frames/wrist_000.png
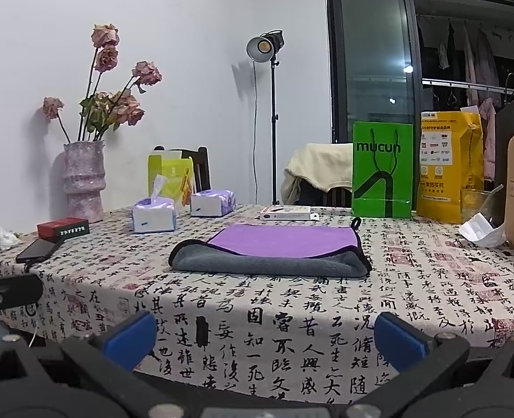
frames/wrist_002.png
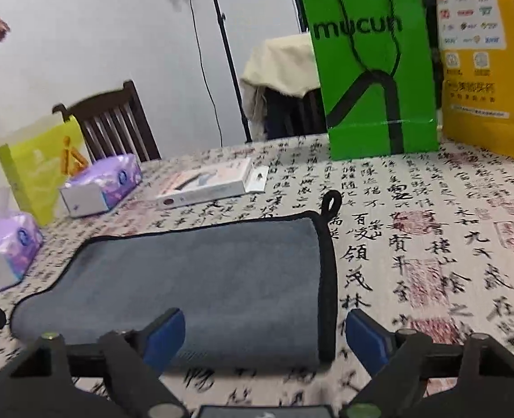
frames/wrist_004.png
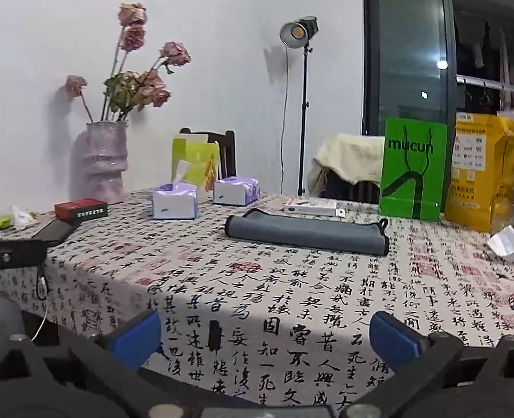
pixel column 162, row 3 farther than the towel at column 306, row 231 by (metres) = 0.533
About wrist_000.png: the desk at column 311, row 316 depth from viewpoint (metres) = 0.336
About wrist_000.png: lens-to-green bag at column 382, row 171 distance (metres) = 0.887
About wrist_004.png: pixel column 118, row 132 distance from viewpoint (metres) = 0.877
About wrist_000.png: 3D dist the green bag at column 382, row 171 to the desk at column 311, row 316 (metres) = 0.661
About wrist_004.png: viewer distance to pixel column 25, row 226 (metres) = 0.624
